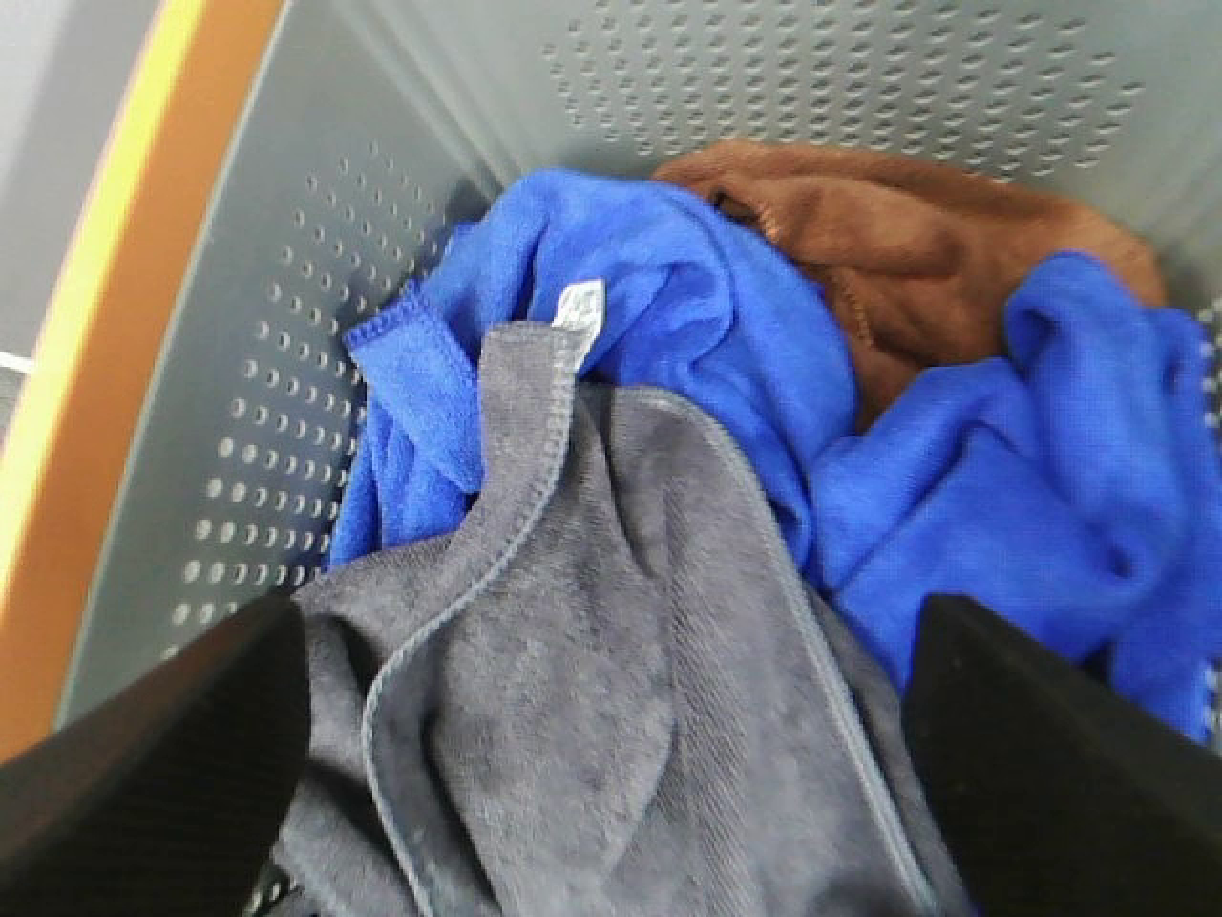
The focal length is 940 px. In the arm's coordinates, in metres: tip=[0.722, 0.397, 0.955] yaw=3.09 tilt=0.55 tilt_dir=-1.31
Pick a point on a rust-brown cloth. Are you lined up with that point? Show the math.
Rust-brown cloth: pixel (917, 230)
Spot straight below the gripper: (681, 619)
Offset right in the picture ≈ 0.072 m
Offset up in the picture ≈ 0.124 m
Picture right, in the arm's axes = (cos(yaw), sin(yaw)) = (cos(3.09), sin(3.09)) = (-0.999, 0.052)
Picture up, in the arm's axes = (-sin(yaw), cos(yaw)) = (-0.052, -0.999)
Move = offset right × picture right + offset up × picture up = 0.072 × (-0.999, 0.052) + 0.124 × (-0.052, -0.999) = (-0.078, -0.120) m
Target = tip + move = (0.722, 0.397) + (-0.078, -0.120) = (0.644, 0.277) m
Length of the move = √((-0.078)² + (-0.120)²) = 0.143 m
Lined up (within 0.02 m)? 0.143 ≥ 0.02, so no
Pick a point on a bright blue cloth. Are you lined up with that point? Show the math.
Bright blue cloth: pixel (669, 325)
Spot straight below the gripper: (681, 619)
Offset right in the picture ≈ -0.006 m
Offset up in the picture ≈ 0.086 m
Picture right, in the arm's axes = (cos(yaw), sin(yaw)) = (cos(3.09), sin(3.09)) = (-0.999, 0.052)
Picture up, in the arm's axes = (-sin(yaw), cos(yaw)) = (-0.052, -0.999)
Move = offset right × picture right + offset up × picture up = -0.006 × (-0.999, 0.052) + 0.086 × (-0.052, -0.999) = (0.002, -0.086) m
Target = tip + move = (0.722, 0.397) + (0.002, -0.086) = (0.724, 0.311) m
Length of the move = √(0.002² + (-0.086)²) = 0.086 m
Lined up (within 0.02 m)? 0.086 ≥ 0.02, so no
